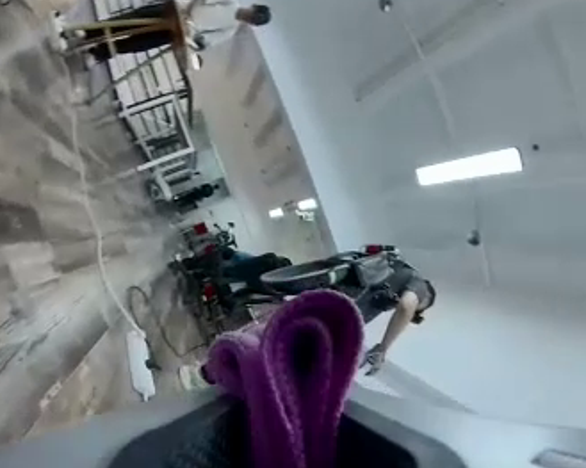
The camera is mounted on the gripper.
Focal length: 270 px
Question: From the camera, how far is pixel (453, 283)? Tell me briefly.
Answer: I'd say 10.7 ft.

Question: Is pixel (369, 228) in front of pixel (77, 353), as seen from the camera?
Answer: no

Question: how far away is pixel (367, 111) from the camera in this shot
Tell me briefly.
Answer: Pixel (367, 111) sits about 13.1 ft away.

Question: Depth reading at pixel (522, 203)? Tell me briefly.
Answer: 7.5 ft.

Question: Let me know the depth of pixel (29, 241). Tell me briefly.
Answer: The depth is 1.5 ft.

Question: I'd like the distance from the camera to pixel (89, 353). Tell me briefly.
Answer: Roughly 1.7 ft from the viewpoint.

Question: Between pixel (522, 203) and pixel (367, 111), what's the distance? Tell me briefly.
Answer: About 8.5 ft.

